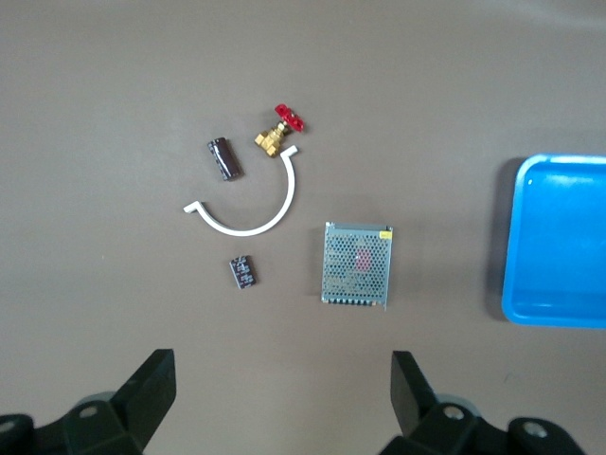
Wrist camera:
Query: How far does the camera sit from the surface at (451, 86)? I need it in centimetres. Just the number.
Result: 55.8
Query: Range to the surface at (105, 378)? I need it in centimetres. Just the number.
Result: 63.0
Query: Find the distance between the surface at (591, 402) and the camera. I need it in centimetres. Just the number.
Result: 61.5
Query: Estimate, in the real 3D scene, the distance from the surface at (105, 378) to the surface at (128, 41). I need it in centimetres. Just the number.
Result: 55.7
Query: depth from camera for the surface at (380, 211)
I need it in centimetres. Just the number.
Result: 58.4
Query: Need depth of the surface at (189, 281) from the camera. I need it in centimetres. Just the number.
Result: 60.5
